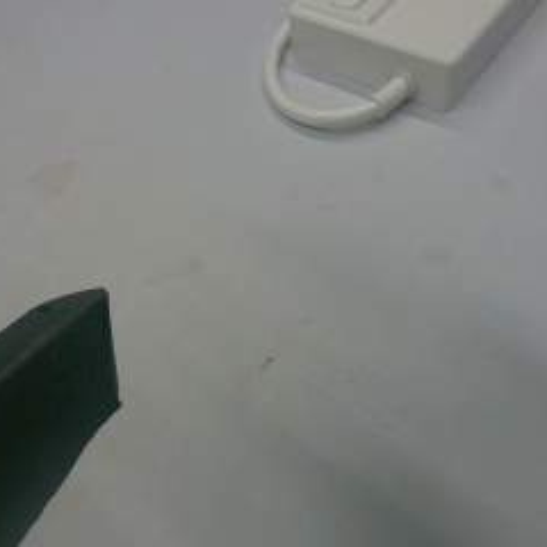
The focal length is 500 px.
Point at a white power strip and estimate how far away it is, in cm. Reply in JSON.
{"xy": [413, 49], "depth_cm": 20.1}
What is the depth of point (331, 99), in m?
0.227
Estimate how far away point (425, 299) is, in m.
0.167
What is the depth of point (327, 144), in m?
0.211
